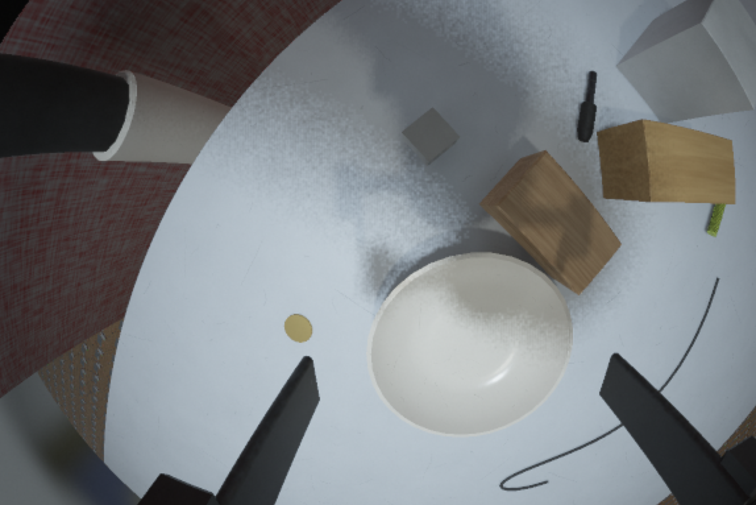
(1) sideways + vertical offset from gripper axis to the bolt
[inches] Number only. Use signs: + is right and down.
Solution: (+10.1, -2.7)
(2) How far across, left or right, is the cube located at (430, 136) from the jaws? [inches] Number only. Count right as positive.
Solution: -0.5
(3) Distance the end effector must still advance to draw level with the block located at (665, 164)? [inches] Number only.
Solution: 2.4
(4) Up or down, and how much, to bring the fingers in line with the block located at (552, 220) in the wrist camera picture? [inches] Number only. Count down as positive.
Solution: -2.0
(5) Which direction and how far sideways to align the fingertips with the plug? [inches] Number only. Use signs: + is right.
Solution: +3.9
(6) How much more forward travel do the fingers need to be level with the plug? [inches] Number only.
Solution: 4.1
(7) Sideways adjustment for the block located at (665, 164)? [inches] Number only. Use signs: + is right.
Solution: +5.2
